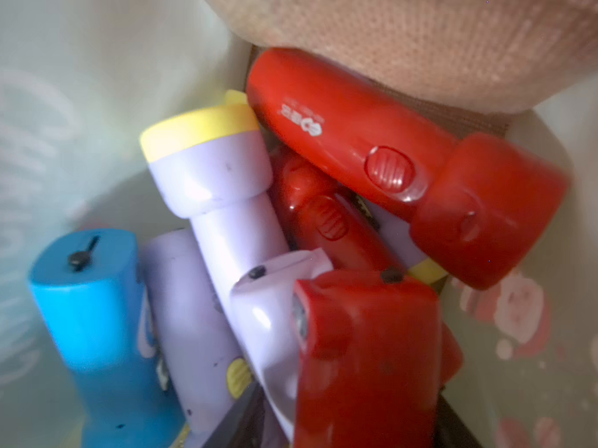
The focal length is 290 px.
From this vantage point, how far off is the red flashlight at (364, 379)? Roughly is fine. 65 millimetres
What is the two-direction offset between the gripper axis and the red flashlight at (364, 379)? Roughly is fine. 5 millimetres right / 31 millimetres up
